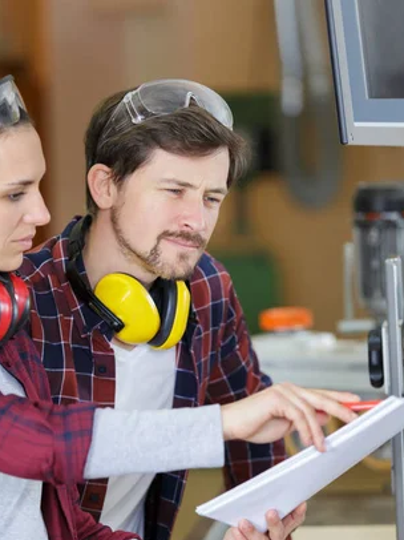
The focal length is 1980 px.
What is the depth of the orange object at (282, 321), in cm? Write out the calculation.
Edge pixels: (258, 322), (313, 317)
True size ≈ 14.6 cm
Size in pixels = √((313 − 258)² + (322 − 317)²) = 55 px
Depth = focal length × true size / size in pixels = 1980 × 14.6 / 55 = 525.6 cm
